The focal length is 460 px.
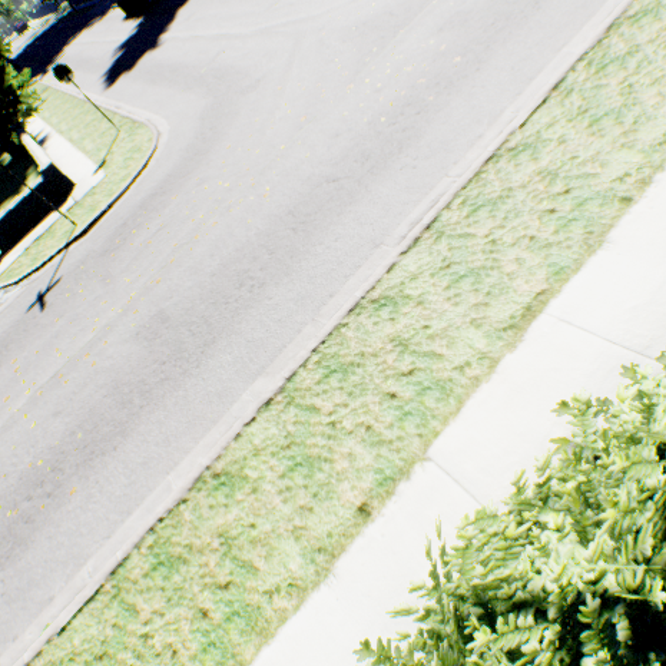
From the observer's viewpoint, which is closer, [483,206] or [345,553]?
[345,553]

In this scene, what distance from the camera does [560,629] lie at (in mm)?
2289

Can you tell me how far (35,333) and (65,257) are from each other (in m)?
2.48

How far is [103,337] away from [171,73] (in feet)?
42.0

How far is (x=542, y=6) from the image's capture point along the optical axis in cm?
736

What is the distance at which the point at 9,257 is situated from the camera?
43.8 feet

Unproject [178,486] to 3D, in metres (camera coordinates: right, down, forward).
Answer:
(-1.77, 1.76, 5.43)

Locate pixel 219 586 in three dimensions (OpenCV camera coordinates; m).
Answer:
(-1.06, 2.39, 4.48)

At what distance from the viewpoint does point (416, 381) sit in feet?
15.1

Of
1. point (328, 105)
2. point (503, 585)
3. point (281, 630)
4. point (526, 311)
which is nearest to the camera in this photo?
point (503, 585)

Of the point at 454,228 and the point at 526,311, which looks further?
the point at 454,228

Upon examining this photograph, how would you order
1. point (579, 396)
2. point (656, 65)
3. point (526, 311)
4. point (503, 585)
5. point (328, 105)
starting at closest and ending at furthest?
point (503, 585)
point (579, 396)
point (526, 311)
point (656, 65)
point (328, 105)

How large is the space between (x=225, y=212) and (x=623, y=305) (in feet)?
22.7

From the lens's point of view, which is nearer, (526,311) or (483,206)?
(526,311)

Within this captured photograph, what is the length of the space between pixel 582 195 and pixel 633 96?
1613 mm

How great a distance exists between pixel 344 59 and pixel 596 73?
5970 mm

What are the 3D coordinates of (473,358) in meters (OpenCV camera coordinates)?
(1.37, 0.24, 4.42)

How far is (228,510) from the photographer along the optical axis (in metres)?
4.89

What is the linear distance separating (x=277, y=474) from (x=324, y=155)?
571 cm

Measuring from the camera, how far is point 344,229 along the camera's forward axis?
669 cm

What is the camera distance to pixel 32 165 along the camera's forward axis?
19.1m

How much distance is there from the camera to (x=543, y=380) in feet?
13.1

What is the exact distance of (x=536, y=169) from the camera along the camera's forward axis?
17.5 ft
